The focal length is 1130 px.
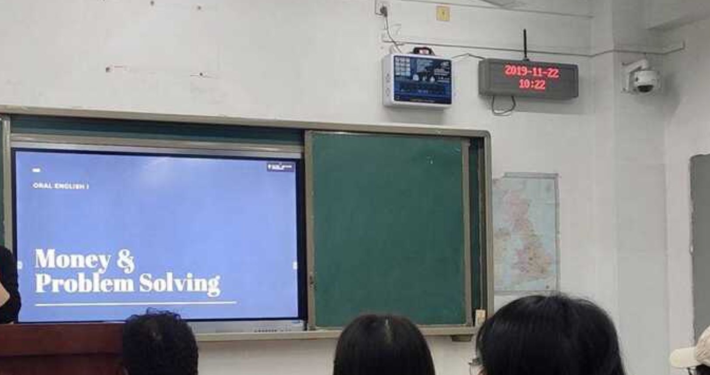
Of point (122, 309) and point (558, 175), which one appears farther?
point (558, 175)

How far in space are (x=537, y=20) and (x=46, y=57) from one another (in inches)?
118

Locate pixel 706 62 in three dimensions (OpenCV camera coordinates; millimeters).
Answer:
(2091, -734, 6915)

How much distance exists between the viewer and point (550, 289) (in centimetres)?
673

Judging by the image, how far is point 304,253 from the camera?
6.11 m

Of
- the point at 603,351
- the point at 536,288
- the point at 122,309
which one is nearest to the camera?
the point at 603,351

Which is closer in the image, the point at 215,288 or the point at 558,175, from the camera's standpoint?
the point at 215,288

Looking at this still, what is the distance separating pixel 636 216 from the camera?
276 inches

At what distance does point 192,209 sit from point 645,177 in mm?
2903

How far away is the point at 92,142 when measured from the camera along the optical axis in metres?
5.66

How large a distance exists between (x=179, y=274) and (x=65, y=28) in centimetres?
136

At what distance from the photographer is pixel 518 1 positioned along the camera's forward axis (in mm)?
5946

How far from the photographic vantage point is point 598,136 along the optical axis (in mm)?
7083

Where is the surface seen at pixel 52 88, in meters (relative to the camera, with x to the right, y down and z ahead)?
(-1.51, -0.49, 5.62)

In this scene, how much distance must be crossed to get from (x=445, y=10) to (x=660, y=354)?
249 centimetres

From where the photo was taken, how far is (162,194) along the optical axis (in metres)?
5.78

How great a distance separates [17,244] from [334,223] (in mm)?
1701

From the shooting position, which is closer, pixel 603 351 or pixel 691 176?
pixel 603 351

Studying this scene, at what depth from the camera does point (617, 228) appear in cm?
697

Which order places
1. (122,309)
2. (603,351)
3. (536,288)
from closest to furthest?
(603,351) → (122,309) → (536,288)

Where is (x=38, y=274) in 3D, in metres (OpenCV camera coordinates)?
(-1.55, 0.42, 5.45)

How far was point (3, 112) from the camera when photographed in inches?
214

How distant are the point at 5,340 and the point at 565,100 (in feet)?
13.4
